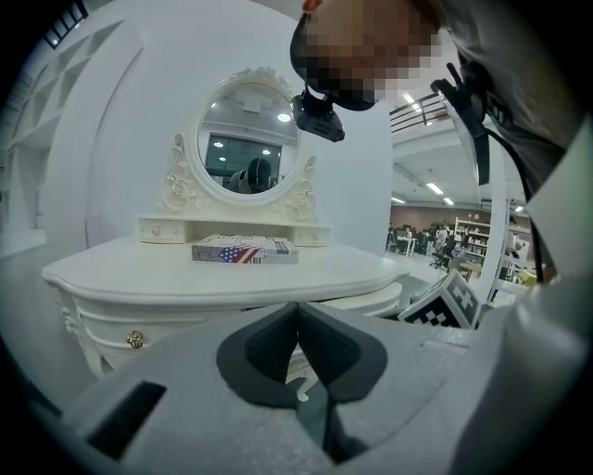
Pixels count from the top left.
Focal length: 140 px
Who's farther from the camera here, the surface at (350, 188) or the surface at (271, 351)?
(A) the surface at (271, 351)
(B) the surface at (350, 188)
Answer: B
Which is farther out, the surface at (353, 329) or the surface at (320, 159)?
(A) the surface at (353, 329)
(B) the surface at (320, 159)
Answer: B
Are the camera and the surface at (404, 217) separated by more than 170 centimeters?
(A) Yes
(B) No
Answer: A
Quick one: depth of the surface at (311, 262)?
(A) 37 centimeters
(B) 64 centimeters
Answer: A
